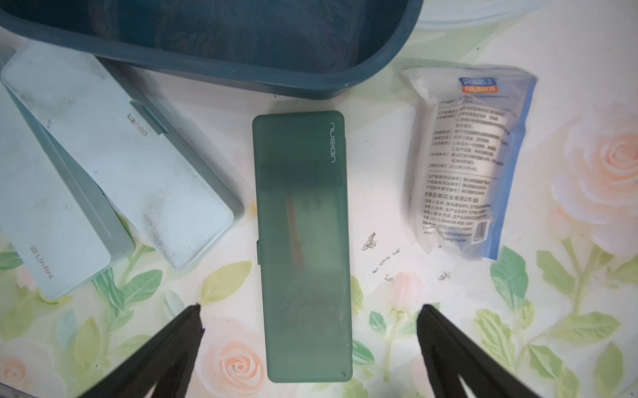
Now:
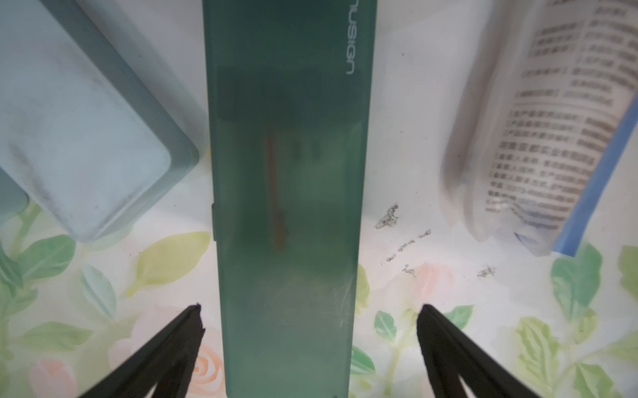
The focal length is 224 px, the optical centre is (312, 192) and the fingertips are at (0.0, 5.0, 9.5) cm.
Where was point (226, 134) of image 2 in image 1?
[265, 199]
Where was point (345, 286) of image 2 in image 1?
[342, 288]
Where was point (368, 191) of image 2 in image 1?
[354, 225]
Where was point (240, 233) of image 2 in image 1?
[274, 259]
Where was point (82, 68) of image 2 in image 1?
[187, 170]
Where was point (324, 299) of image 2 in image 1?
[330, 299]
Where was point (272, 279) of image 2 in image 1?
[296, 287]
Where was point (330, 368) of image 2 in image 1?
[337, 351]
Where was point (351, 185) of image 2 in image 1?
[340, 223]
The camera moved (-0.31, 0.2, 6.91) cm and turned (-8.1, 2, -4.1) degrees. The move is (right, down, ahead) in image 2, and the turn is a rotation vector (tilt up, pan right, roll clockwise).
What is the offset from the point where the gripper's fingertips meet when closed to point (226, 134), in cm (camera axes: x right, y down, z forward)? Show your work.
In image 1: (265, 199)
Lens distortion: small
Without the rotation = (265, 199) rotated by (8.1, -2, 4.1) degrees = (257, 163)
Parallax in x = 257 − 226 = 31 px
Pixels from centre = 257 − 312 = -55 px
Depth = (focal length × move right − pixels from centre × move ahead) ÷ parallax = (224 × (-0.31) − (-55) × 6.91) ÷ 31 = (-69.44 − (-380.05)) ÷ 31 = 310.61 ÷ 31 = 10.0 cm
Right of the camera ≈ -3.8 cm
Down from the camera ≈ -2.4 cm
From the fingertips = (right, down, depth) − fingertips = (-3.8, -2.4, 10.0) − (0.0, 5.0, 9.5) = (-3.8, -7.4, 0.5) cm
Is that point where the fingertips would close? no
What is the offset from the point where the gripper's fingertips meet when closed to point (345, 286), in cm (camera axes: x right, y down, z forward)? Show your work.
In image 1: (342, 288)
Lens distortion: small, but non-square pixels can throw off triangulation
Depth by eye ≈ 11.3 cm
Right of the camera ≈ 1.7 cm
Down from the camera ≈ 4.4 cm
From the fingertips = (right, down, depth) − fingertips = (1.7, 4.4, 11.3) − (0.0, 5.0, 9.5) = (1.7, -0.6, 1.8) cm
Is that point where the fingertips would close? no
